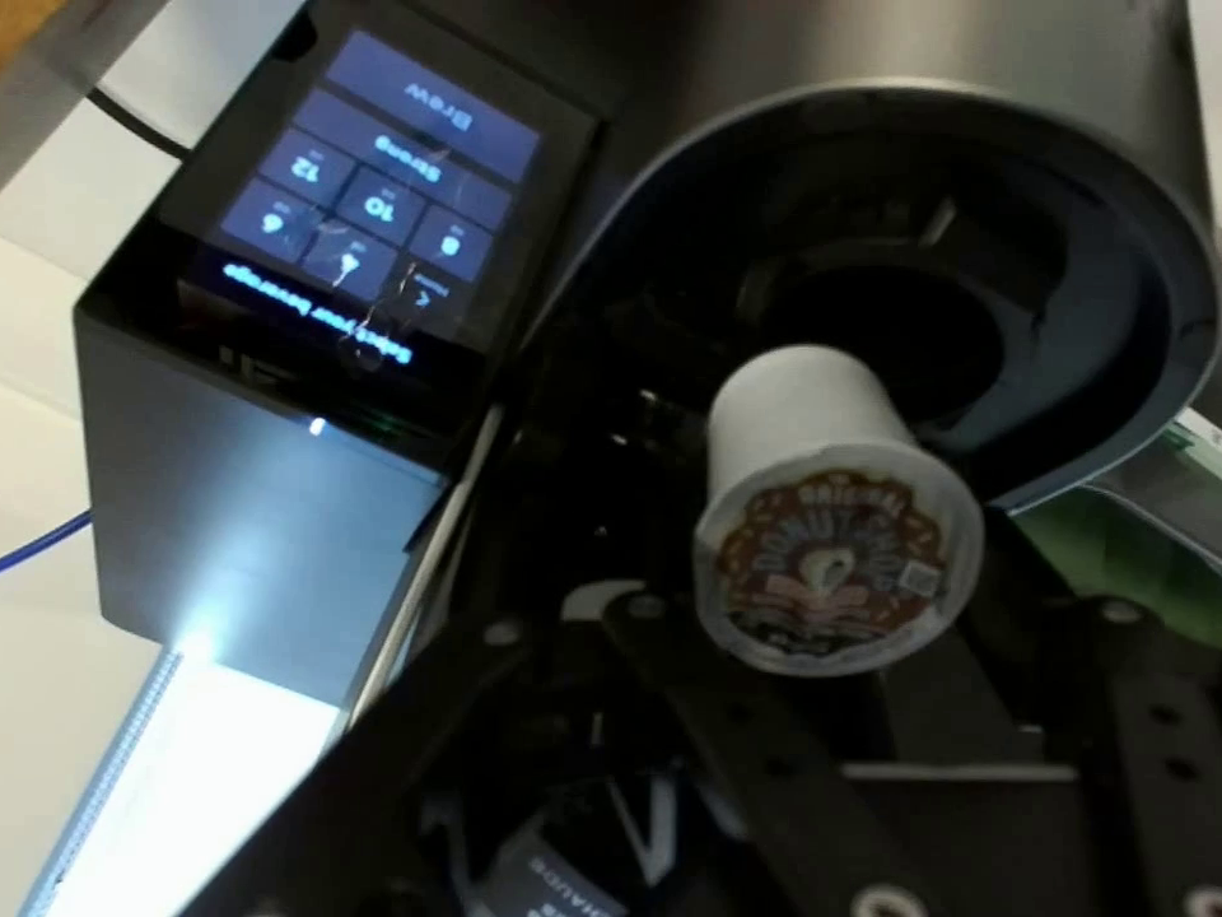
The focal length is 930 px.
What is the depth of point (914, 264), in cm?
16.6
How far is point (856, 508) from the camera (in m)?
0.14
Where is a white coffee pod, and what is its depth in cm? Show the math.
Location: (840, 530)
Endpoints: (709, 499), (982, 532)
Size in the image = √((982 - 709)² + (532 - 499)²) = 275 px
True size ≈ 4.3 cm
Depth = focal length · true size / size in the image = 930 · 4.3 / 275 = 14.5 cm
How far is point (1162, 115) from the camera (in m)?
0.15
